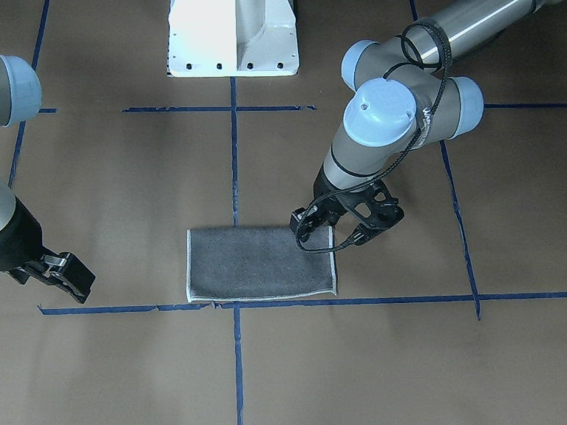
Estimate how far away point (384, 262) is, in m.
0.880
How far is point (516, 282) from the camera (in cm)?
87.5
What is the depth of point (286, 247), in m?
0.871
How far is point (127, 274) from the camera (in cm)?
84.8
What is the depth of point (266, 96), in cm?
101.1
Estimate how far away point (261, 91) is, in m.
1.014
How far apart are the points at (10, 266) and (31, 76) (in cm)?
21.9
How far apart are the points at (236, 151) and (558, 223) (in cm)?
60.2
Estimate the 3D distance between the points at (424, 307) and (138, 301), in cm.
47.1
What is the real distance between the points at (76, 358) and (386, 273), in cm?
52.0
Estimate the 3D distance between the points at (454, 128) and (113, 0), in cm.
81.6
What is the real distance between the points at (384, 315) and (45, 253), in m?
0.524
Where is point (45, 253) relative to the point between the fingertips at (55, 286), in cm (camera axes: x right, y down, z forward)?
2.8, -4.5, -9.3
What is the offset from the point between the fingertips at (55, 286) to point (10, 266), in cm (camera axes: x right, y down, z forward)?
0.5, -3.1, -12.3
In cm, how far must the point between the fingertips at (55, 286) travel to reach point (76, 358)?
17.2
